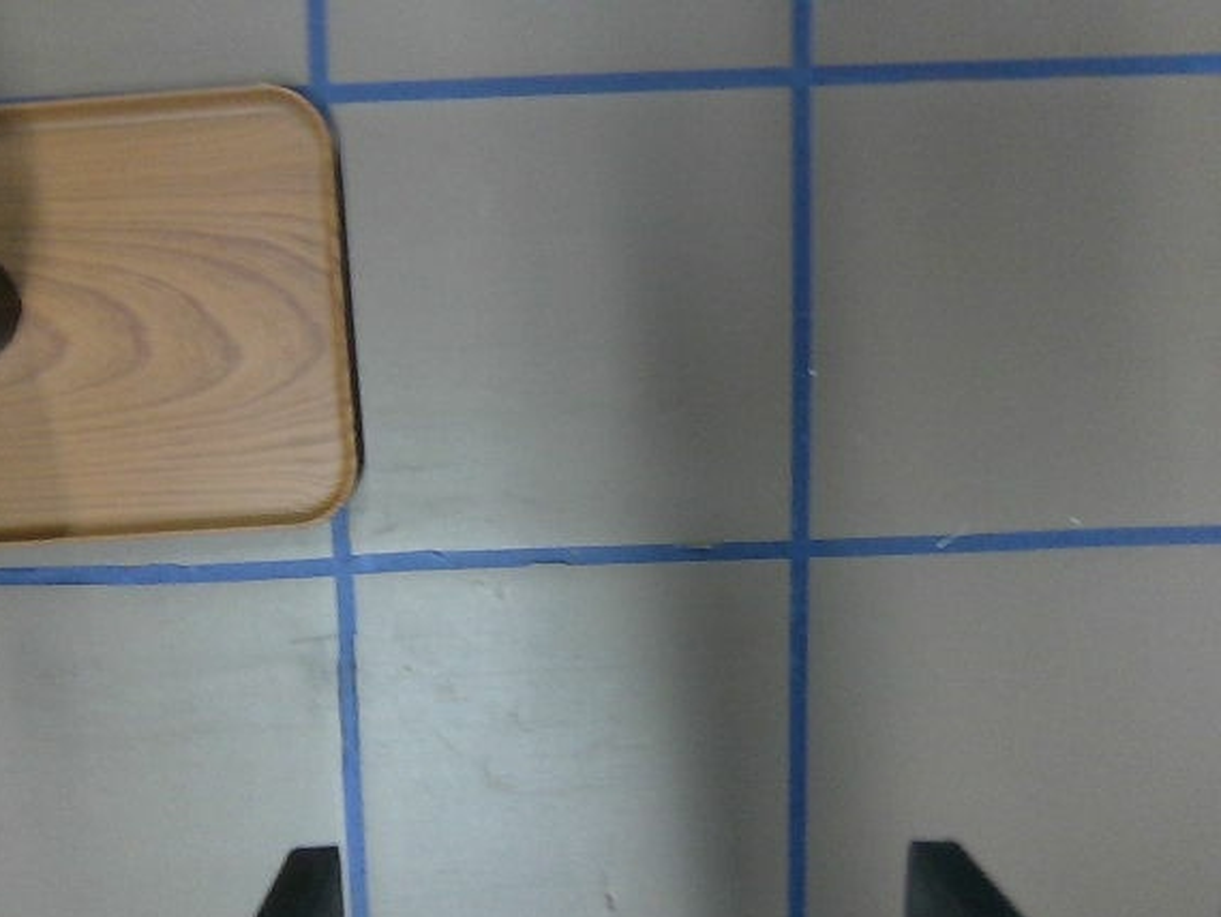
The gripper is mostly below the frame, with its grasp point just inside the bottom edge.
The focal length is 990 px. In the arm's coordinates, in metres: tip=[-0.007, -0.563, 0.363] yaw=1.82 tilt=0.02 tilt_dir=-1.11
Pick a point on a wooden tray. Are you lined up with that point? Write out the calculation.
Wooden tray: at (172, 391)
Where the gripper would land: (575, 551)
Gap right in the image ~ -0.209 m
Gap up in the image ~ 0.085 m
Image right, in the arm's axes = (cos(yaw), sin(yaw)) = (cos(1.82), sin(1.82)) = (-0.247, 0.969)
Image up, in the arm's axes = (-sin(yaw), cos(yaw)) = (-0.969, -0.247)
Move = gap right * image right + gap up * image up = -0.209 * (-0.247, 0.969) + 0.085 * (-0.969, -0.247) = (-0.031, -0.224) m
Goal = tip + move = (-0.007, -0.563) + (-0.031, -0.224) = (-0.038, -0.787) m
Length of the move = sqrt((-0.031)**2 + (-0.224)**2) = 0.226 m
Lined up (within 0.02 m)? 0.226 >= 0.02, so no
